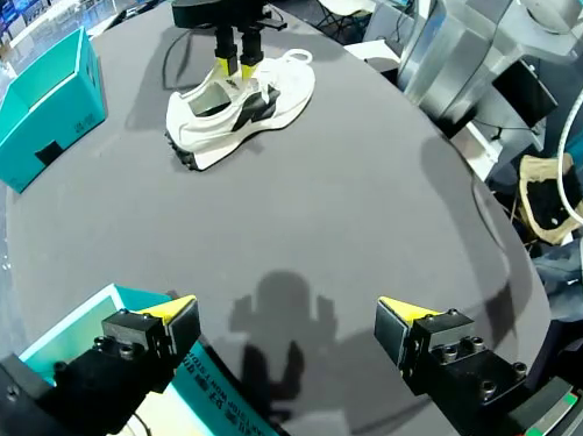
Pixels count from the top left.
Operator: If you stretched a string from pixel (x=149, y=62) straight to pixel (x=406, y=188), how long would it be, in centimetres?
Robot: 66.6 centimetres
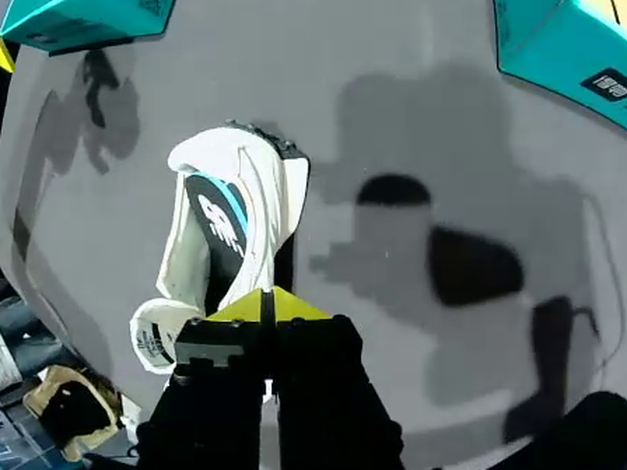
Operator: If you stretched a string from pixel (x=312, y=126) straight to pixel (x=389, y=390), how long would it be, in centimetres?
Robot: 29.9 centimetres
